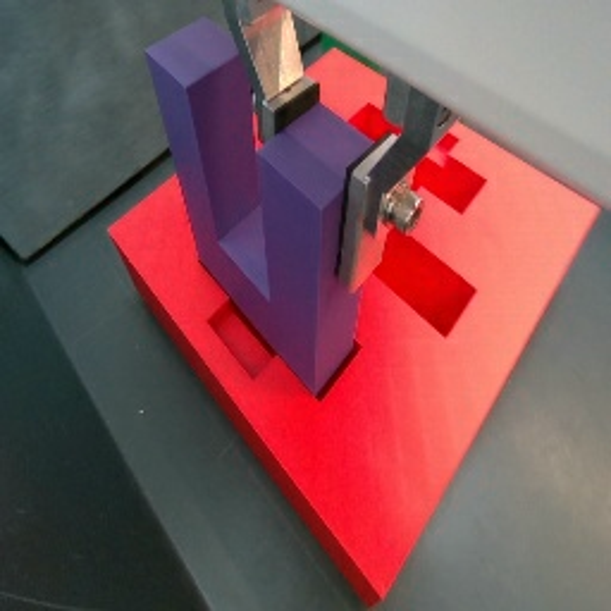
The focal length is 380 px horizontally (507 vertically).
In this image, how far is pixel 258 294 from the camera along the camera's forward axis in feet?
0.600

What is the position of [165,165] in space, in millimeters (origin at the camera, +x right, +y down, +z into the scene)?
(-128, -103, 359)

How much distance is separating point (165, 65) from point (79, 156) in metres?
0.225

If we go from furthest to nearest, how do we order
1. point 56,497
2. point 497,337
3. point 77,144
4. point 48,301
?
point 77,144, point 48,301, point 497,337, point 56,497

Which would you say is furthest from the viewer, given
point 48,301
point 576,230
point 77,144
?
point 77,144

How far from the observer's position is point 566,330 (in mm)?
260

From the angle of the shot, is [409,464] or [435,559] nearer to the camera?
[409,464]

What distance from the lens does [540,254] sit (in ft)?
0.733

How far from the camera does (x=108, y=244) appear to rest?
31.7cm

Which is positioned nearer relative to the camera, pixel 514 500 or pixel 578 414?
pixel 514 500

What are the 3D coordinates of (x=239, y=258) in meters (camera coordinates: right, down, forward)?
(-0.029, -0.019, 0.189)

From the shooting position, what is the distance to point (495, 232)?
0.762ft

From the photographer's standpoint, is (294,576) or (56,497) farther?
(294,576)

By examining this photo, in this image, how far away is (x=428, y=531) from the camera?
20.9cm

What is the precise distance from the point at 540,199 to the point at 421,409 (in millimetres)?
146

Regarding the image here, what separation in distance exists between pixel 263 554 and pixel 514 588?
134mm

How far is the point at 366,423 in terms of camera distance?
0.183 m

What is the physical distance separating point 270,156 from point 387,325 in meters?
0.111

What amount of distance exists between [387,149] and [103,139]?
0.308 m

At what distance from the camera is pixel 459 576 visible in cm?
19.8

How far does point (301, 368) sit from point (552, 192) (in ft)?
0.639

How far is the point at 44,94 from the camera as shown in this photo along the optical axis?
0.309 meters

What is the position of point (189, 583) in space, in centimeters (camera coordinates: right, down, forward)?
(-5.9, 11.1, 20.0)
